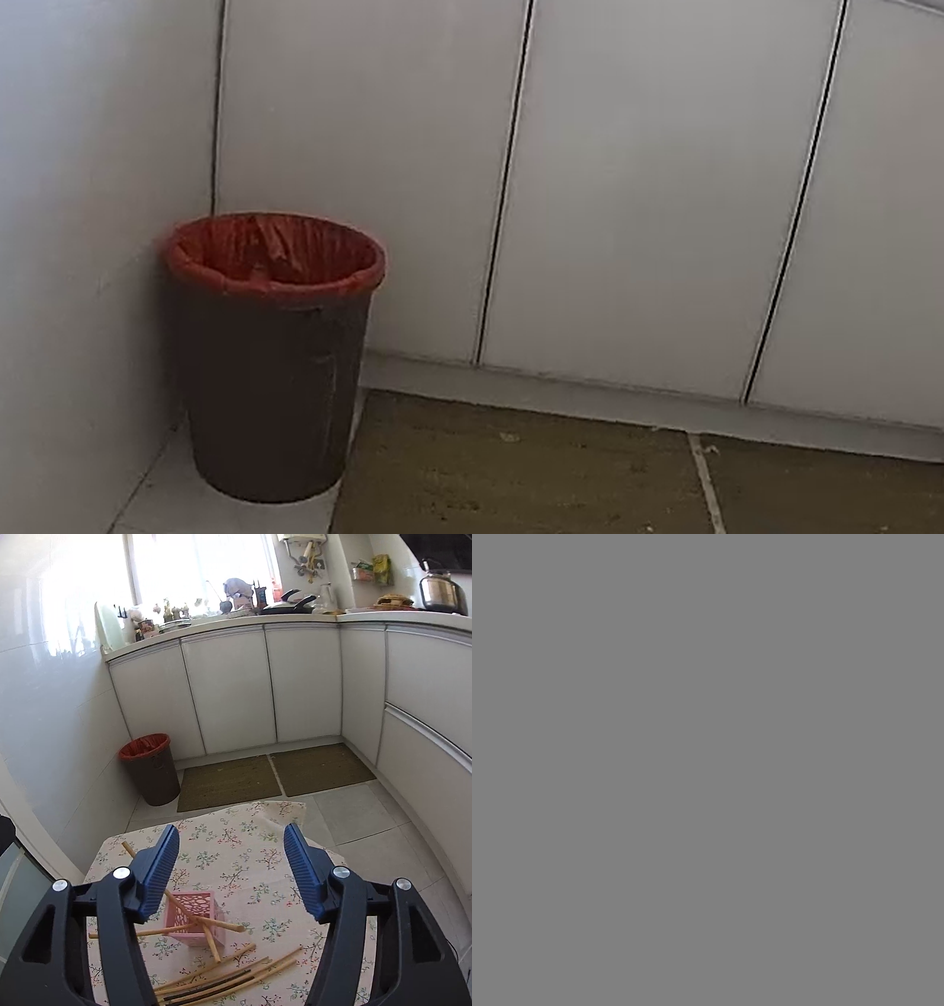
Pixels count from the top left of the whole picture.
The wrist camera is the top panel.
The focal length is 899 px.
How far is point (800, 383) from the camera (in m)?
1.27
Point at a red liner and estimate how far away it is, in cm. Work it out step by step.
Position in the image: (279, 255)
Edge pixels: (161, 258), (384, 258)
Size in the image = 384 - 161 = 223 px
True size ~ 26.8 cm
Distance from the camera = focal length * true size / size in the image = 899 * 26.8 / 223 = 108.0 cm
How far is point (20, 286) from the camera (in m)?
0.70
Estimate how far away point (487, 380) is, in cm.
130.9
